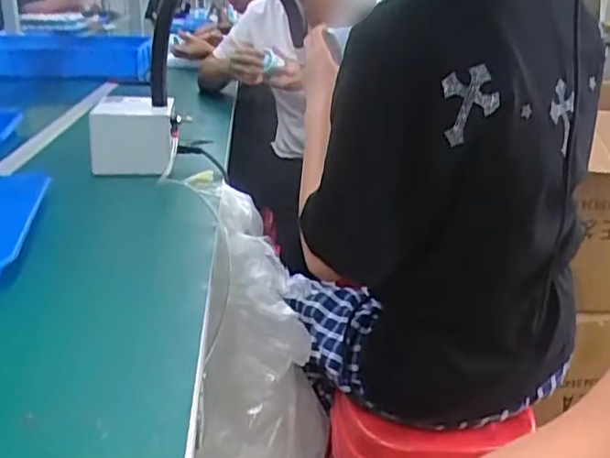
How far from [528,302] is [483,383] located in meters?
0.122

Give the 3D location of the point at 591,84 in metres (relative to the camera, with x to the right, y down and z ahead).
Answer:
(0.312, -0.157, 0.703)

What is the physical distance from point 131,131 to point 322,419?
2.001ft

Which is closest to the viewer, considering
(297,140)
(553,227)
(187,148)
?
(553,227)

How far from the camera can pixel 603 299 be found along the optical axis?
1.294 metres

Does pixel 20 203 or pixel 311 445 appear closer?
pixel 20 203

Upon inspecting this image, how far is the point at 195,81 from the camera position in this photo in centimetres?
190.0

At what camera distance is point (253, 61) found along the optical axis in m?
1.454

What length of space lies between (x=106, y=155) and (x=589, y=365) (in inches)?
41.38

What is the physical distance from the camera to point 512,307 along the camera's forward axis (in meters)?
0.770

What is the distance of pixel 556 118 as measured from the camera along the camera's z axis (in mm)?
663

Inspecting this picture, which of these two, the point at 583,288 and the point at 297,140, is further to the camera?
the point at 297,140

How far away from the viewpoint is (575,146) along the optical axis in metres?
0.714

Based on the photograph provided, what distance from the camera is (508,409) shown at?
2.901 feet

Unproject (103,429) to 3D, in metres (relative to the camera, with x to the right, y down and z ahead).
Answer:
(-0.269, 0.268, 0.866)

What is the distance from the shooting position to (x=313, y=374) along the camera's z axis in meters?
1.131

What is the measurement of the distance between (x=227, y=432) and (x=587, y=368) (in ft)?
2.801

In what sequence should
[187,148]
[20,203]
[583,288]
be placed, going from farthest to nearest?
[583,288] > [187,148] > [20,203]

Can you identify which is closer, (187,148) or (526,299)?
(526,299)

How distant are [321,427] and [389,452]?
0.328m

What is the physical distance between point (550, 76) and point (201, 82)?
1.371 metres

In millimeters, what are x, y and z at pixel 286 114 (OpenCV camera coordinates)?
(-52, -316, 1778)

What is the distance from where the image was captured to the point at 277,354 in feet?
2.931
